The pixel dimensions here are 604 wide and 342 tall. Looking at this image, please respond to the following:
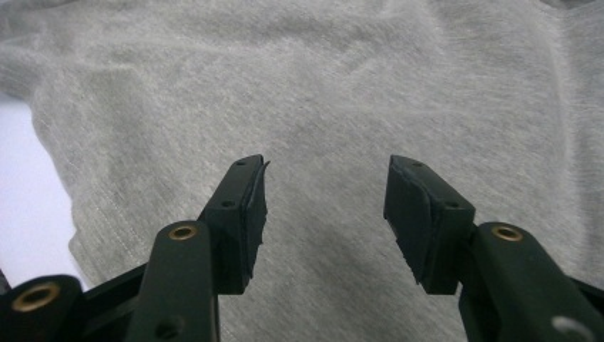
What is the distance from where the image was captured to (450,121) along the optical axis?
0.17m

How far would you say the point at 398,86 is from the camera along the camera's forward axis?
0.19 metres

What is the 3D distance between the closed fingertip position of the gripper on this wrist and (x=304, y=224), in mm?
40

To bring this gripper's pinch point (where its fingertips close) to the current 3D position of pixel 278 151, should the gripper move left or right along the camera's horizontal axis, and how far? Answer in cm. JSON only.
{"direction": "left", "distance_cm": 2.1}

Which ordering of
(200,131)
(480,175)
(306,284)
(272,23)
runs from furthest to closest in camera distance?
(272,23) > (200,131) > (480,175) > (306,284)

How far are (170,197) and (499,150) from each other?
0.565ft

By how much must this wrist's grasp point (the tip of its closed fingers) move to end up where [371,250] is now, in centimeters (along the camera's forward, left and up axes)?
(2.6, -2.2, -2.9)

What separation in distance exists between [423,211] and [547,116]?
5.63 inches

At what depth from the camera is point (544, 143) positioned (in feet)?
0.53

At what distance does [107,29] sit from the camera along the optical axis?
0.24 m

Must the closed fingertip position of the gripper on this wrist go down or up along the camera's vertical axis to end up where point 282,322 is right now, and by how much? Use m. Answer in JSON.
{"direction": "down", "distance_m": 0.056}

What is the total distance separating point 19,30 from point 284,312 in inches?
11.66

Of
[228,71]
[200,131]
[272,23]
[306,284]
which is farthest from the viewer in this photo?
[272,23]

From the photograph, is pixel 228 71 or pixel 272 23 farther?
pixel 272 23

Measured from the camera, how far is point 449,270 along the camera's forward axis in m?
0.08

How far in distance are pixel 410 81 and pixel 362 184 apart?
0.257 feet

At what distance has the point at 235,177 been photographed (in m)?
0.09

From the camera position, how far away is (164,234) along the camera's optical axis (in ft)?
0.23

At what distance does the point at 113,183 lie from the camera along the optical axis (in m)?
0.17

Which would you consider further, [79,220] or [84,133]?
[84,133]

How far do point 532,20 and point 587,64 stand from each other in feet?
0.16

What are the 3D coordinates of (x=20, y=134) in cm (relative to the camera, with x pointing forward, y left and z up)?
(18.7, 17.1, 2.2)

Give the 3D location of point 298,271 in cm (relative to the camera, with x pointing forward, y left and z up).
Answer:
(13.6, 0.1, -4.4)

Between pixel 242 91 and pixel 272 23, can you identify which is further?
pixel 272 23

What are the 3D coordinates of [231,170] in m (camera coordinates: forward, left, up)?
(0.094, 0.021, 0.000)

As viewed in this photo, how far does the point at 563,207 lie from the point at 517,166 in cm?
2.6

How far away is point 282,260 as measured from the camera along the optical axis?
0.456 ft
